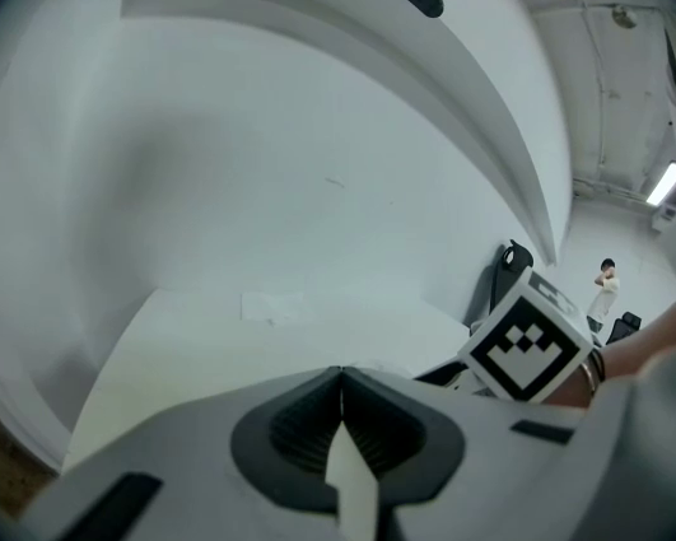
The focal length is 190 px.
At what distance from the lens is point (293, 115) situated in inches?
12.74

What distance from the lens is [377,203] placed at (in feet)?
1.569

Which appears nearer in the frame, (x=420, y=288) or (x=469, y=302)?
(x=420, y=288)

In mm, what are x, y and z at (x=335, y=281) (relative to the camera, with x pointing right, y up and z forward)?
(-7, -30, 504)

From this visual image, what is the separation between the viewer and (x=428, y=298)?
736mm

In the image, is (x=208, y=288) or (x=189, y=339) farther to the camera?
(x=208, y=288)

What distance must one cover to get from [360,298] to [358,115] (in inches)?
18.56

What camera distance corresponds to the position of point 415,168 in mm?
493

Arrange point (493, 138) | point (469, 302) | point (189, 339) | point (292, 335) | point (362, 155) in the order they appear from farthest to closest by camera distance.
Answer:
1. point (469, 302)
2. point (493, 138)
3. point (362, 155)
4. point (292, 335)
5. point (189, 339)

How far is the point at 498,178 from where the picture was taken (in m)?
0.718

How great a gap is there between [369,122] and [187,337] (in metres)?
0.564

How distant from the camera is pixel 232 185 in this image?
0.327 metres

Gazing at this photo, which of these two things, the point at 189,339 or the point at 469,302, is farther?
the point at 469,302

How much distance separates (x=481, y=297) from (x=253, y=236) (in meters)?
1.304

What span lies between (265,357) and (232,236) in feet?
0.807

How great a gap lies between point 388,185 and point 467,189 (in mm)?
411

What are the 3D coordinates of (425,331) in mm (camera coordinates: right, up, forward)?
(219, -153, 439)

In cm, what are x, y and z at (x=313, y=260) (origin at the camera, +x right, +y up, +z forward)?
(-5.8, 2.4, 45.5)

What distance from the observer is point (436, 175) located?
0.535 m

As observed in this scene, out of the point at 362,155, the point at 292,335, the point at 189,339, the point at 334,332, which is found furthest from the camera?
the point at 362,155

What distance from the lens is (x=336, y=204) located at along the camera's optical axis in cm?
43.3

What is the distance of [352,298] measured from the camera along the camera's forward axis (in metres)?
0.522

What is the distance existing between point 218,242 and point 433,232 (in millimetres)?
632
